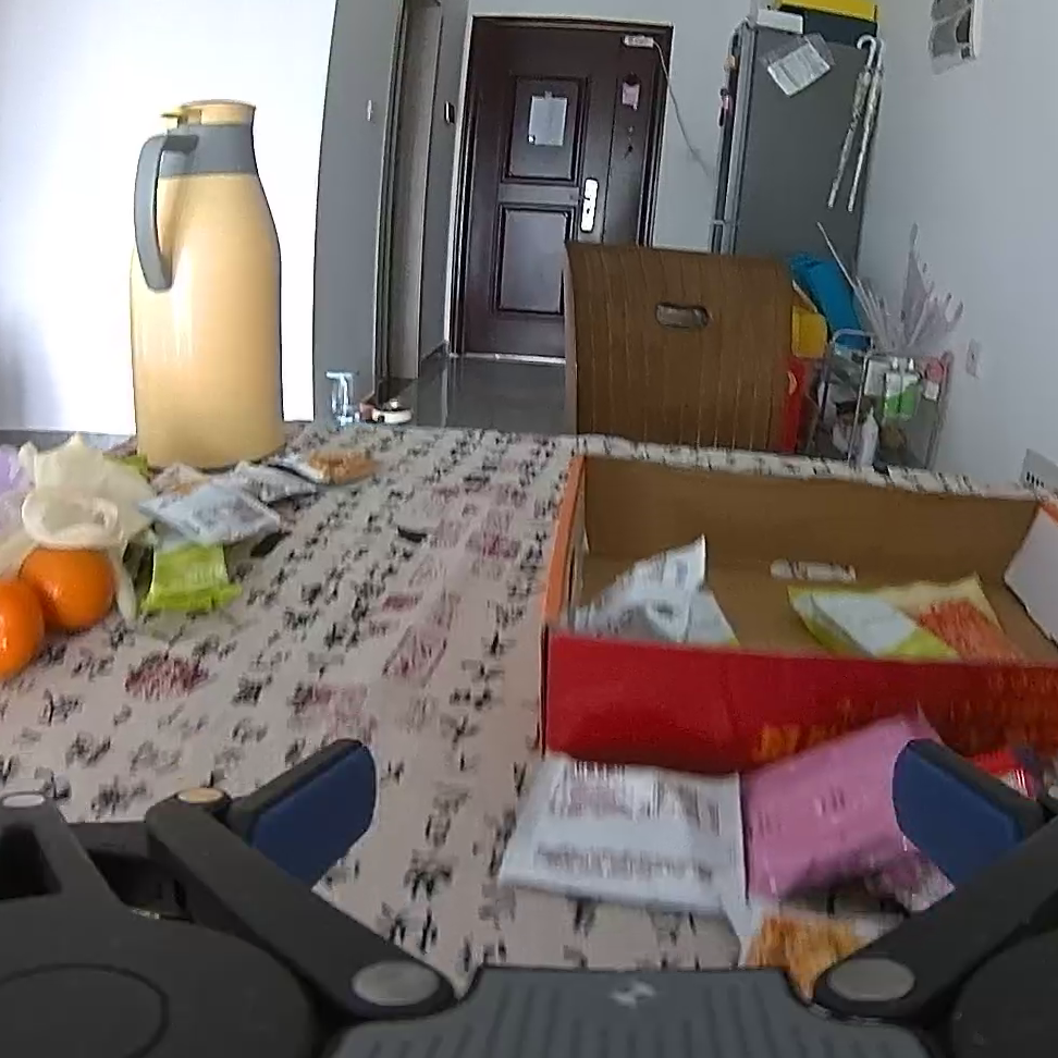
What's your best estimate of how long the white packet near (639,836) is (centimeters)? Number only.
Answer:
8
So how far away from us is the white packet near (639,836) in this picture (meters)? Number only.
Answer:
0.28
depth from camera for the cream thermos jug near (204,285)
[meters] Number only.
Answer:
0.55
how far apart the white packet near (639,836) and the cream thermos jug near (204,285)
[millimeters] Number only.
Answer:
537
